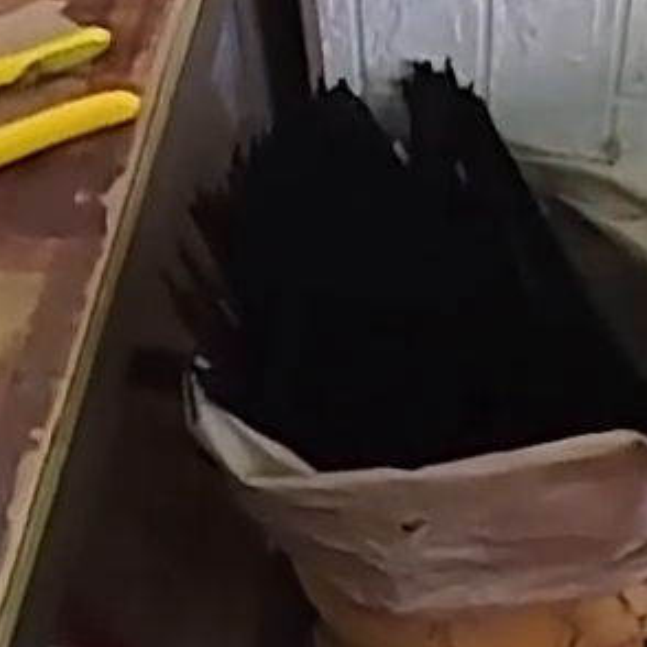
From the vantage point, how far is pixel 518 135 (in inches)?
34.47

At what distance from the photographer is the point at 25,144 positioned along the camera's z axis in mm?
497

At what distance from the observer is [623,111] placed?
2.804 ft

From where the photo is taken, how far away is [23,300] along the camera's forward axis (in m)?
0.47

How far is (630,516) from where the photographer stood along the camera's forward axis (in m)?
0.85

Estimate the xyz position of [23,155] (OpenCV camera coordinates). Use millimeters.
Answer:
(-106, -59, 498)

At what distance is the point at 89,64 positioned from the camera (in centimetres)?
52.6

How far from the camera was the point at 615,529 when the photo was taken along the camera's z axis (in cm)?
84.8

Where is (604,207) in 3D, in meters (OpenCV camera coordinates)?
(0.174, -0.071, 0.889)

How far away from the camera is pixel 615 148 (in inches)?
34.19

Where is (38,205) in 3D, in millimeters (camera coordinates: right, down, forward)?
(-99, -41, 491)

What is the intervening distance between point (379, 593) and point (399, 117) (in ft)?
0.94

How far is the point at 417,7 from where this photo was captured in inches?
32.02

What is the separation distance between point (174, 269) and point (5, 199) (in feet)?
1.02
